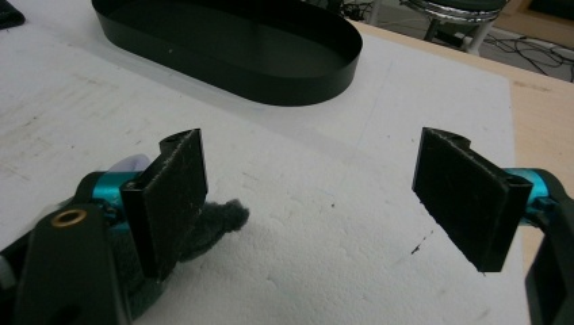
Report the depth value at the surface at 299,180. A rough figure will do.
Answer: 21 cm.
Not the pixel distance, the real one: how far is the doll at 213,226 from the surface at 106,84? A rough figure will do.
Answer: 20 cm.
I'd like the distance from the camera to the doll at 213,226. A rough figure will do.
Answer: 14 cm.
